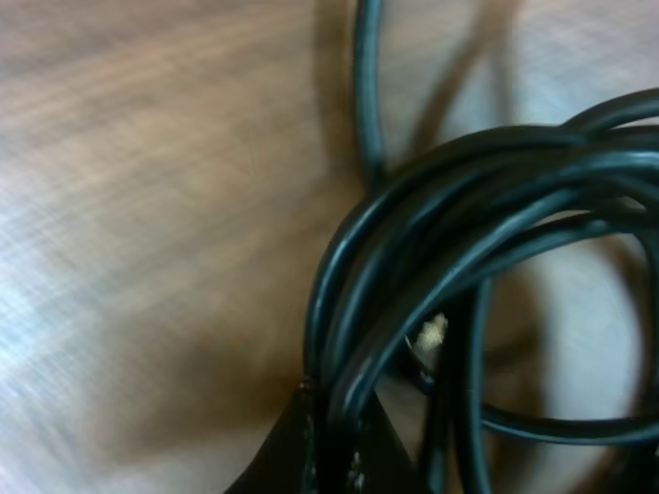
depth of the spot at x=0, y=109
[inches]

3.2 inches.

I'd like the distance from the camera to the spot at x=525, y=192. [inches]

3.5 inches.

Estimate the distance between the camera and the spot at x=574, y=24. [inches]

4.6 inches.

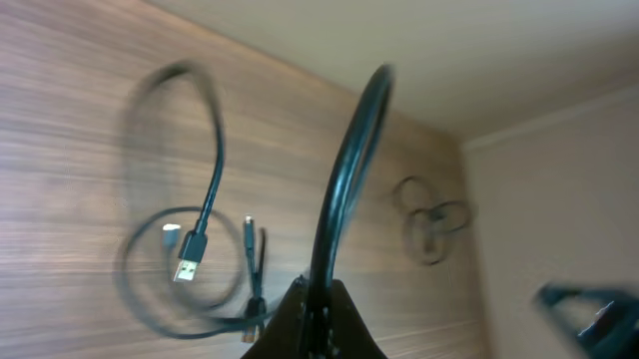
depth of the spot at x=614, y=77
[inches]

27.5 inches.

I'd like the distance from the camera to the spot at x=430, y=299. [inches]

28.3 inches.

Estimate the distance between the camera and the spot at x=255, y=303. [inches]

18.3 inches.

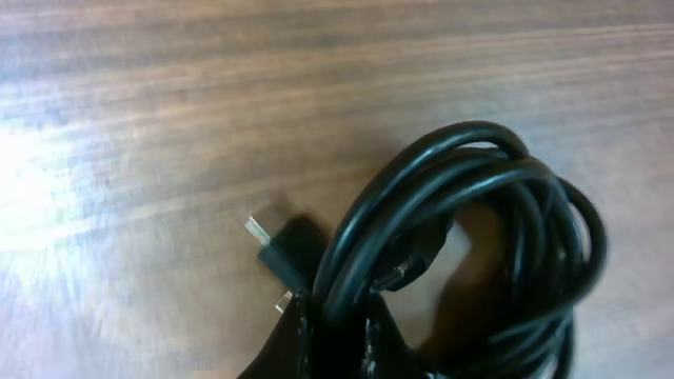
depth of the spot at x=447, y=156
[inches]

4.0 inches.

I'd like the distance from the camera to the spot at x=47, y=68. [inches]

3.9 inches.

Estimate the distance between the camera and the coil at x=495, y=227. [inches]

5.6 inches.

